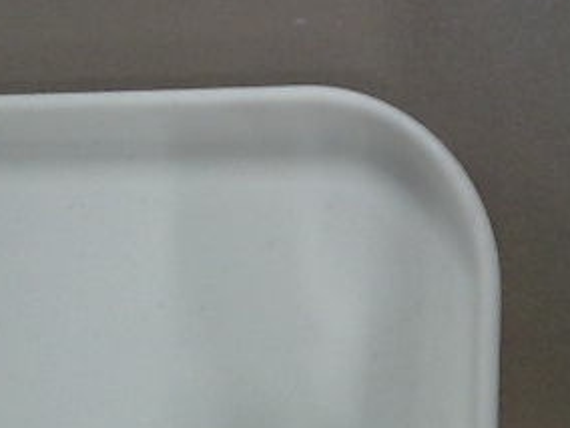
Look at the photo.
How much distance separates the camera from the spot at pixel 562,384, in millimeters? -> 155 mm
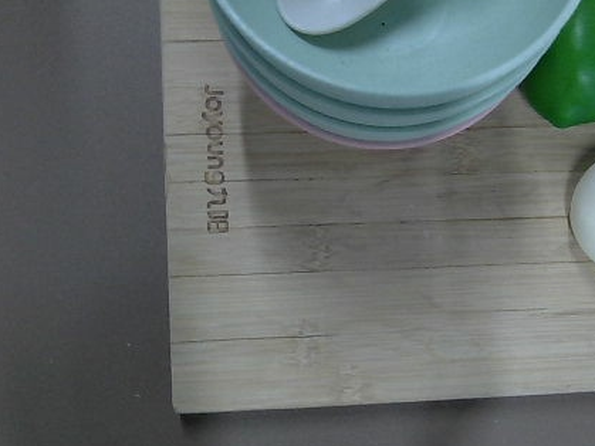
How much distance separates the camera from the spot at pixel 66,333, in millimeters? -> 328 mm
